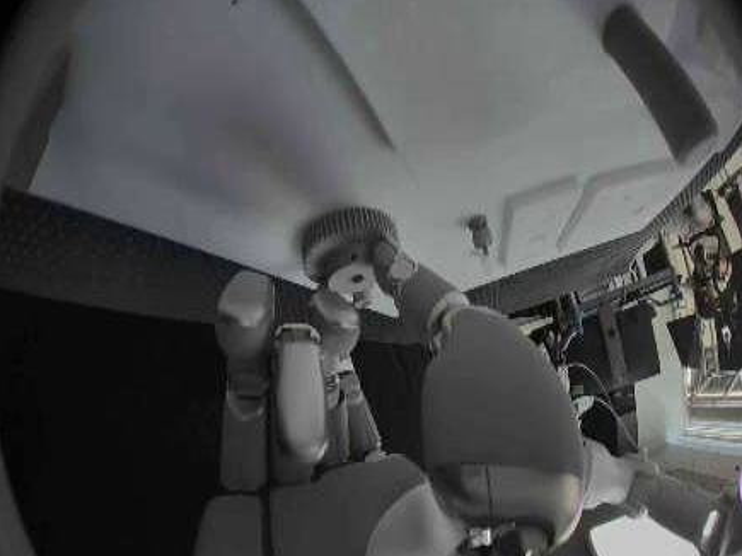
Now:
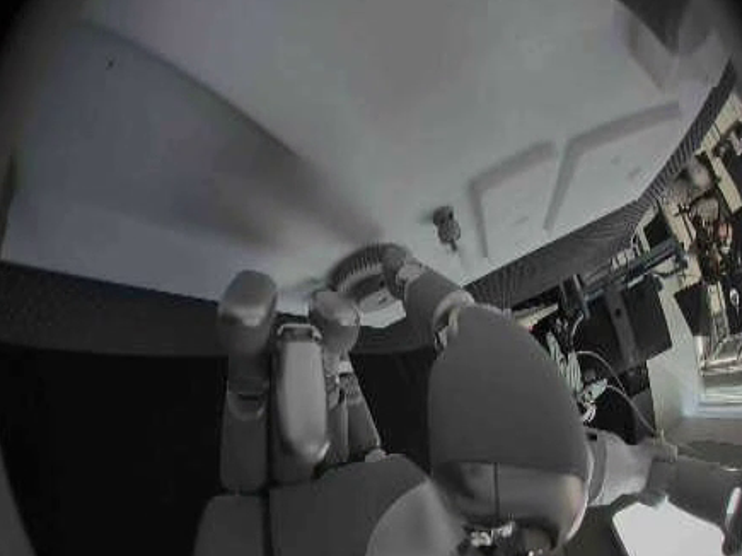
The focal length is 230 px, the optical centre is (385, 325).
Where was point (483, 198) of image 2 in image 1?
[515, 214]
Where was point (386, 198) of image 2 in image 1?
[437, 201]
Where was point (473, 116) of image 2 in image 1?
[523, 149]
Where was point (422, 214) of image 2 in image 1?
[462, 218]
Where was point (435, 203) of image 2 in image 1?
[474, 212]
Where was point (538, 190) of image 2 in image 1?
[558, 214]
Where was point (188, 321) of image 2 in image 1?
[216, 286]
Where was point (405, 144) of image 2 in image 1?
[467, 160]
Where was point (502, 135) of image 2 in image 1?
[540, 167]
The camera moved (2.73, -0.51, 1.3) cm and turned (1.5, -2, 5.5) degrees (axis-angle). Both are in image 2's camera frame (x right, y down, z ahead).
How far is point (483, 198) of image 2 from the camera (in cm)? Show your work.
In image 1: (515, 214)
Lens distortion: too large to triangulate
Depth by eye ≈ 11.4 cm
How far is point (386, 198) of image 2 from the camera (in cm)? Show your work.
In image 1: (437, 201)
Lens distortion: too large to triangulate
Depth by eye ≈ 10.6 cm
